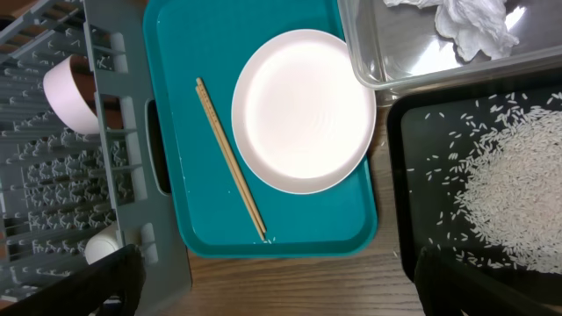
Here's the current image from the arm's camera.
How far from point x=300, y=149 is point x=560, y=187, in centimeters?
24.3cm.
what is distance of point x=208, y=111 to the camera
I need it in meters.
0.412m.
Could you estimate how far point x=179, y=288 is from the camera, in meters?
0.445m.
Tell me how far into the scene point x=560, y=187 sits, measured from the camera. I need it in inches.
9.5in.
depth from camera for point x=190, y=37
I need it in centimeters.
42.3cm.
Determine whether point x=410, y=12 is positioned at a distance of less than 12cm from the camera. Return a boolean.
False
